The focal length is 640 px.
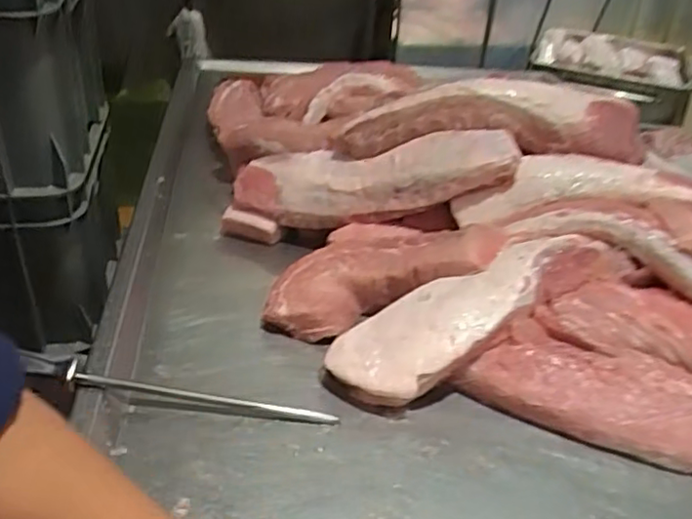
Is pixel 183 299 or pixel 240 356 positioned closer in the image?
pixel 240 356

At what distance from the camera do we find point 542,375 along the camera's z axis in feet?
2.504

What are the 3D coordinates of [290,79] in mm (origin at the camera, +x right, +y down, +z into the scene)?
(-152, -491, 1742)

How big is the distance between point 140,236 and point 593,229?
0.672m

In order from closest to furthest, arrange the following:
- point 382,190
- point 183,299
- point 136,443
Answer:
point 136,443
point 183,299
point 382,190

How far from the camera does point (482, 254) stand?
0.848 m

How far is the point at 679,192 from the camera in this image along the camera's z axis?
0.933m

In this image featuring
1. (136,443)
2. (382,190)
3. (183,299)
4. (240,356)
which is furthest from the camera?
(382,190)

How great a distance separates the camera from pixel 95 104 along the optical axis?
0.955 metres

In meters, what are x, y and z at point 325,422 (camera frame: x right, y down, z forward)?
(-0.024, 0.188, 0.735)

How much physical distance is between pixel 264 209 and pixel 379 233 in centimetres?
19.4

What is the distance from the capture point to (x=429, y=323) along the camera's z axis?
2.532ft

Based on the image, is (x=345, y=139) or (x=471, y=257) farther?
(x=345, y=139)

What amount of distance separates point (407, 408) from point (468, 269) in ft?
0.669

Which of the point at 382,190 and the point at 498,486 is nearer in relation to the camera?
the point at 498,486

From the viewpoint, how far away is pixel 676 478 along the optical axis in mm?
717

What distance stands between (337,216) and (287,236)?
9.6 centimetres

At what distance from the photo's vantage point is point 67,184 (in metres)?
0.776

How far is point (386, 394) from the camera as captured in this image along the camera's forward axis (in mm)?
746

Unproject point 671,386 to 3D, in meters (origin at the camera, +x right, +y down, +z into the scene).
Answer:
(0.380, 0.149, 0.746)

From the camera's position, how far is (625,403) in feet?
2.417

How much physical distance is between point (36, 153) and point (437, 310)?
0.513m

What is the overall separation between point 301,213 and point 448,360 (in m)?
0.397
